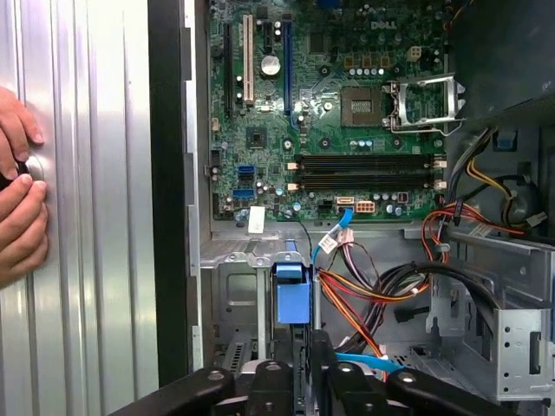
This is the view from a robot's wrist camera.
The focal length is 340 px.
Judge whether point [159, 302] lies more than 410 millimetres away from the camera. no
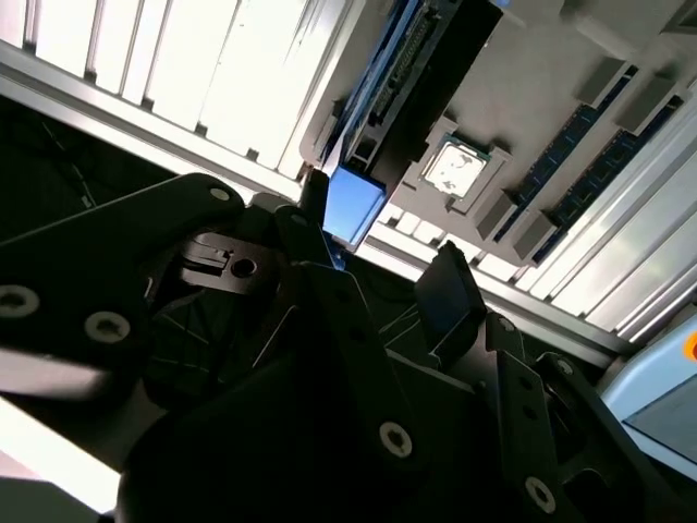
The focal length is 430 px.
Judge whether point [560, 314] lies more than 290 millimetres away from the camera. yes
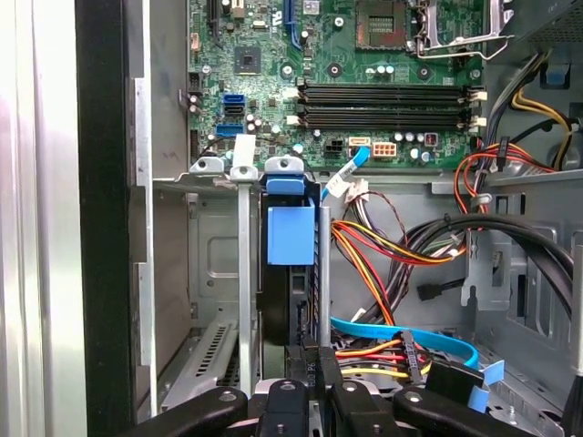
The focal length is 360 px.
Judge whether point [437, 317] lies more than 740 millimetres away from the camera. no
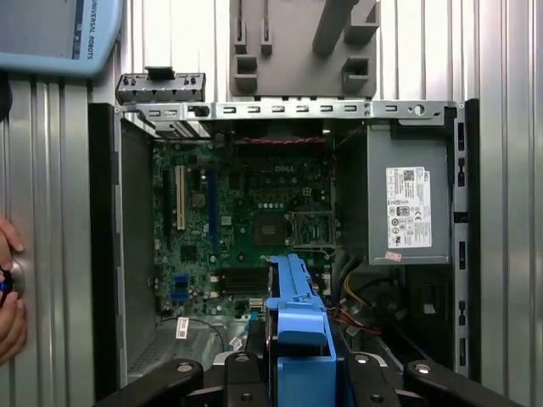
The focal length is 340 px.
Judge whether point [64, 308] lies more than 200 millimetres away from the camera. yes
